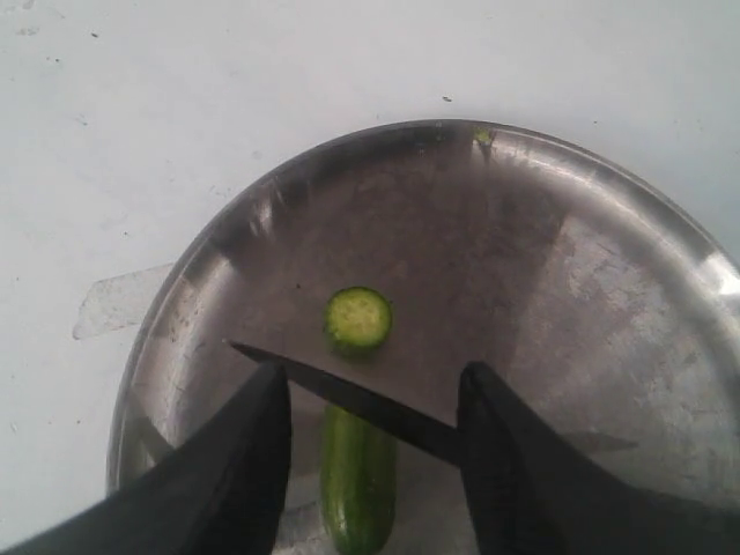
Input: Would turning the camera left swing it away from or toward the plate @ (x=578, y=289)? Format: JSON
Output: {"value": "away from"}
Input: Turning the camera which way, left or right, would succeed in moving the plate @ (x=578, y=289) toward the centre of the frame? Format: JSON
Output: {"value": "right"}
